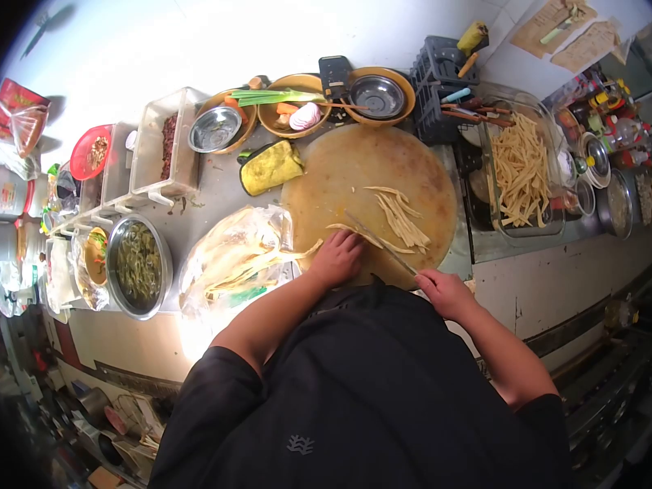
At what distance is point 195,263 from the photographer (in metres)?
0.556

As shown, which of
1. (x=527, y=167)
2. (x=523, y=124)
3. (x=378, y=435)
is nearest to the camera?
(x=378, y=435)

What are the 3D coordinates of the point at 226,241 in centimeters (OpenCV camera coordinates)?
(-21.5, -0.7, 50.8)

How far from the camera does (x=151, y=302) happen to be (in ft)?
1.861

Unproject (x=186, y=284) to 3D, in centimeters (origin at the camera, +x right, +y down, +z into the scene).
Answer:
(-36.2, 10.3, 57.2)

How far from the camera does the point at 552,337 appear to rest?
4.209 feet

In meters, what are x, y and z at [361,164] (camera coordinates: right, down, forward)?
(0.082, -0.193, 0.578)

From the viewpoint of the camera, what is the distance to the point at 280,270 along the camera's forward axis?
23.69 inches

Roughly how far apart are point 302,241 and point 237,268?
6.85 inches

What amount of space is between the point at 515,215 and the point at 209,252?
71.8 cm

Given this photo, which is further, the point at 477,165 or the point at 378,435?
the point at 477,165

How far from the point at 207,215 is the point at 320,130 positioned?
1.229 feet

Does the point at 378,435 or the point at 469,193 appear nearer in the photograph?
the point at 378,435

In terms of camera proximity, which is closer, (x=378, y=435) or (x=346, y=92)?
(x=378, y=435)

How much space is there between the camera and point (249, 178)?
0.580 metres

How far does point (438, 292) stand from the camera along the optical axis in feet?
1.344

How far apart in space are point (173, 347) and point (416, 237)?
62.80 inches

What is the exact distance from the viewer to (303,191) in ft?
1.925

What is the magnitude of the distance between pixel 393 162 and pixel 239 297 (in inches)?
19.22

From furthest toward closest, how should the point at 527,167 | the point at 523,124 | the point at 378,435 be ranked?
the point at 523,124 > the point at 527,167 > the point at 378,435

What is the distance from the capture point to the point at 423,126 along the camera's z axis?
0.534 metres

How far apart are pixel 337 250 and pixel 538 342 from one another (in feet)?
6.060

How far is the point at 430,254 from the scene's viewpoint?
0.564 meters
